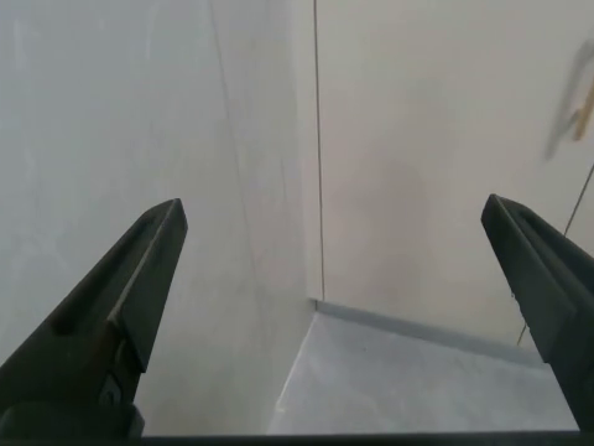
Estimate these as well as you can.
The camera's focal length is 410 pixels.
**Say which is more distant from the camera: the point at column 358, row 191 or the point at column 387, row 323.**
the point at column 387, row 323

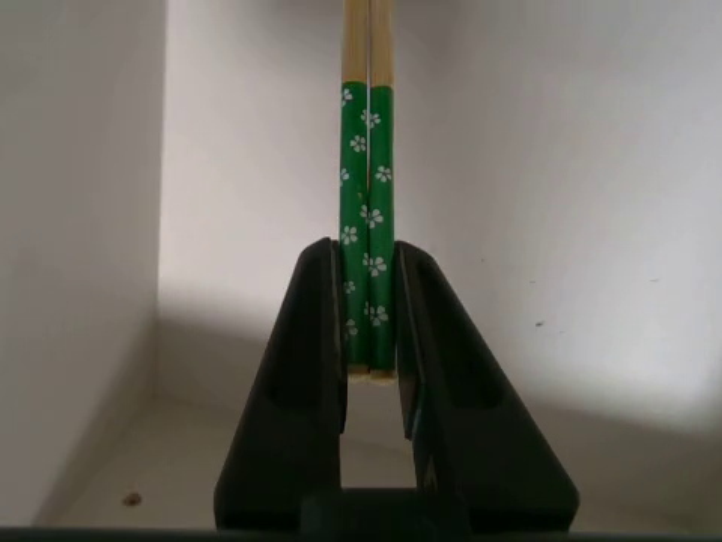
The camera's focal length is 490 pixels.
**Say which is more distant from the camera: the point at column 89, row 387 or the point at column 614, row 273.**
the point at column 614, row 273

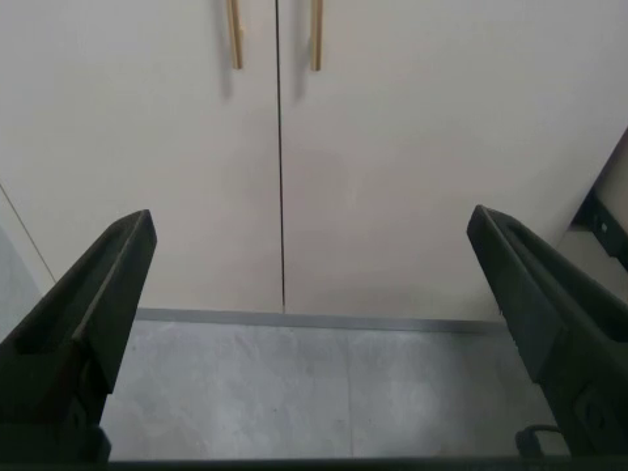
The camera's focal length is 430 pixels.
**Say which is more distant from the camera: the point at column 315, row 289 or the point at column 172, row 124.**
the point at column 315, row 289

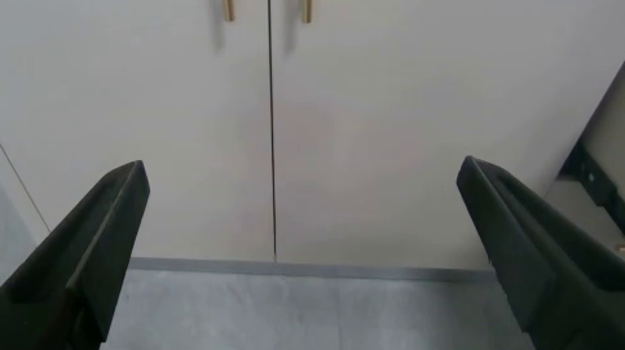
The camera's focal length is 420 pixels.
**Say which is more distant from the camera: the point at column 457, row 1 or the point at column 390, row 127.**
the point at column 390, row 127

